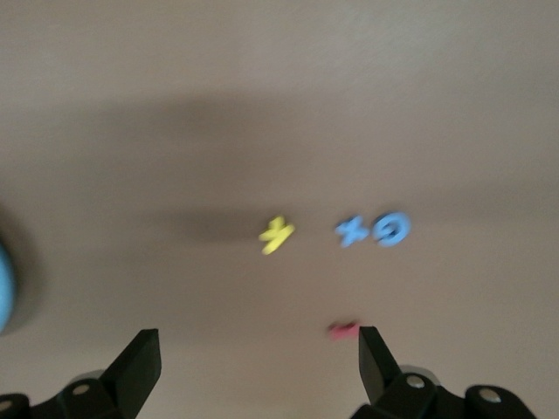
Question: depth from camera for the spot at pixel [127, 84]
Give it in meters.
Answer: 0.289 meters

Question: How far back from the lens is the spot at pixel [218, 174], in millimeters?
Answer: 317 millimeters

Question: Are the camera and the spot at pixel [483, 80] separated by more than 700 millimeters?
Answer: no

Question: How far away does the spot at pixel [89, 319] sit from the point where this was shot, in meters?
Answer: 0.379 meters

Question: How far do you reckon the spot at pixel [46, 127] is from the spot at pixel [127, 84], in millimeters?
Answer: 87 millimeters

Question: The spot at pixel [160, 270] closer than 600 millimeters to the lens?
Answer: yes

